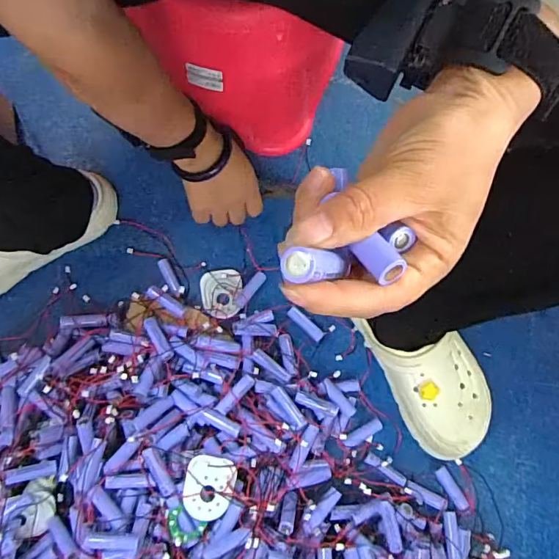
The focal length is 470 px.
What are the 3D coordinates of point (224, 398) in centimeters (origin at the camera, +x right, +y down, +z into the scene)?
(-6.0, 12.8, 50.9)

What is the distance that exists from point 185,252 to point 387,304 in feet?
1.36

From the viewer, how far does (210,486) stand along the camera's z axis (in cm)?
46.1

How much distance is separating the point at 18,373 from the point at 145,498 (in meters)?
0.19

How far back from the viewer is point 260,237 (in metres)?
0.58

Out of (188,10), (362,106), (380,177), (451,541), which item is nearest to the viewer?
(380,177)

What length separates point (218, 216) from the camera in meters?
0.55

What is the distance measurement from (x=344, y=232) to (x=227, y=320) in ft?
1.24

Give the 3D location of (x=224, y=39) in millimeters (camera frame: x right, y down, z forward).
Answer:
(-54, -234, 461)

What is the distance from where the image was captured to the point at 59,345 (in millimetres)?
527

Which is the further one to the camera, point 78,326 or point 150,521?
point 78,326

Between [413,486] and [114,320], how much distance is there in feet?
1.25

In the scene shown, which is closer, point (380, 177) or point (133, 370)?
point (380, 177)

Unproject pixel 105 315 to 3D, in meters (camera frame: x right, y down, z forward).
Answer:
(-0.200, 0.042, 0.541)

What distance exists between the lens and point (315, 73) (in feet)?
1.79

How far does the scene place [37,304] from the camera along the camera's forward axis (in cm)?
55.4

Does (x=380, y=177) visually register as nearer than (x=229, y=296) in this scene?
Yes

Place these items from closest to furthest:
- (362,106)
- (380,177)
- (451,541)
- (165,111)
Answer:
(380,177)
(165,111)
(451,541)
(362,106)

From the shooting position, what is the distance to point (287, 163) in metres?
0.61

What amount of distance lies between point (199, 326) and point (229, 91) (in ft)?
0.87

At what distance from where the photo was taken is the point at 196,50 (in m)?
0.47

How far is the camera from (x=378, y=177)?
0.19m

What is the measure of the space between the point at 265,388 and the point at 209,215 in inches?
8.14
